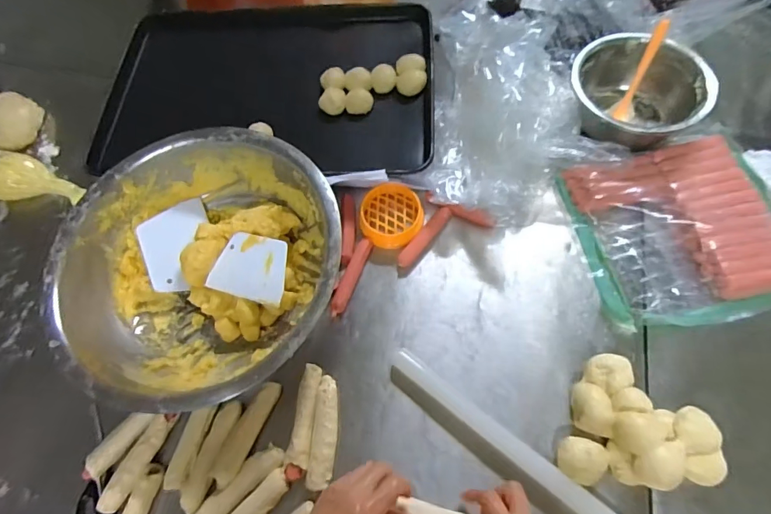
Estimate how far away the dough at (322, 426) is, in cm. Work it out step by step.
Edges: (331, 376), (316, 492)
Physical size ≈ 14.7 cm
Apparent size = √((331 - 316)² + (492 - 376)²) = 117 px
Focal length ≈ 450 px
Distance from the camera = focal length × physical size / apparent size = 450 × 14.7 / 117 = 56.5 cm
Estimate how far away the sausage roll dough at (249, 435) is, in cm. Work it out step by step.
Edges: (275, 382), (216, 490)
Physical size ≈ 15.3 cm
Apparent size = √((275 - 216)² + (490 - 382)²) = 123 px
Distance from the camera = focal length × physical size / apparent size = 450 × 15.3 / 123 = 56.0 cm
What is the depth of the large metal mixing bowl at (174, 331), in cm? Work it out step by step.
Edges: (46, 268), (339, 268)
Physical size ≈ 40.8 cm
Apparent size = 339 - 46 = 293 px
Distance from the camera = focal length × physical size / apparent size = 450 × 40.8 / 293 = 62.7 cm
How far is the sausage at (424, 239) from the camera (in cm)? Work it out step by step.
Edges: (449, 209), (398, 269)
Physical size ≈ 11.9 cm
Apparent size = √((449 - 398)² + (269 - 209)²) = 79 px
Distance from the camera = focal length × physical size / apparent size = 450 × 11.9 / 79 = 67.8 cm
